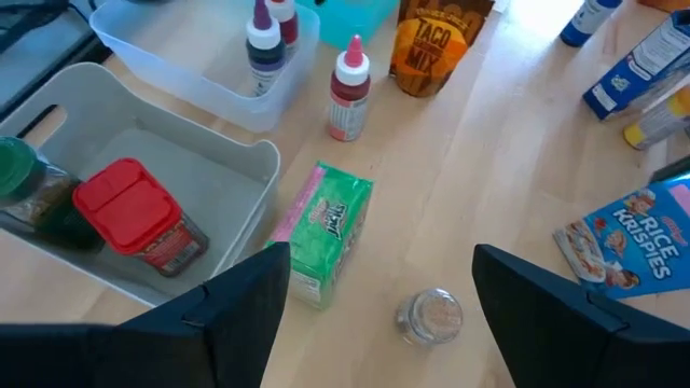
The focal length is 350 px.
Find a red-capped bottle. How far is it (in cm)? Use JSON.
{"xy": [350, 80], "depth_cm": 28.9}
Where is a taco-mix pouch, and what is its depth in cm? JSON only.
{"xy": [439, 23], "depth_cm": 32.3}
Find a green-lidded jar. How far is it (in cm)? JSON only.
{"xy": [37, 184], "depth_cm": 21.4}
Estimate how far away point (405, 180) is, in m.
0.36
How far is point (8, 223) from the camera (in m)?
0.22
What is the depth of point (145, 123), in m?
0.33
